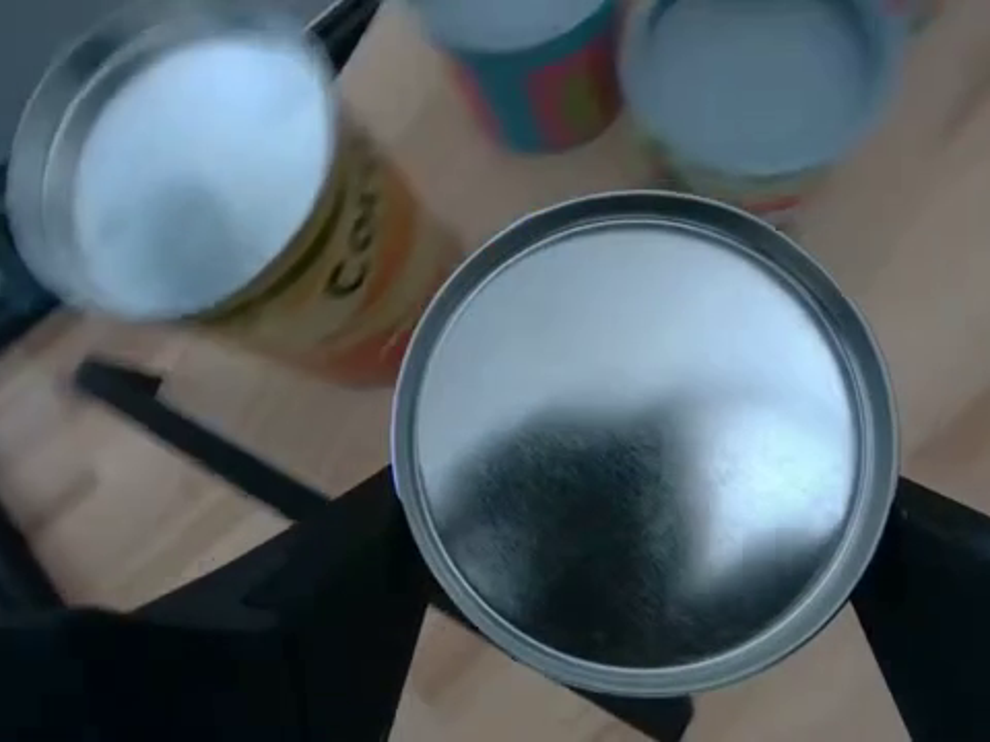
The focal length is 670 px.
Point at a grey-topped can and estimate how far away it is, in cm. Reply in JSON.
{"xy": [644, 433], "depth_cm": 8.7}
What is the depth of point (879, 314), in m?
0.352
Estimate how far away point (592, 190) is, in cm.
22.1
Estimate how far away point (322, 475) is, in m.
0.219
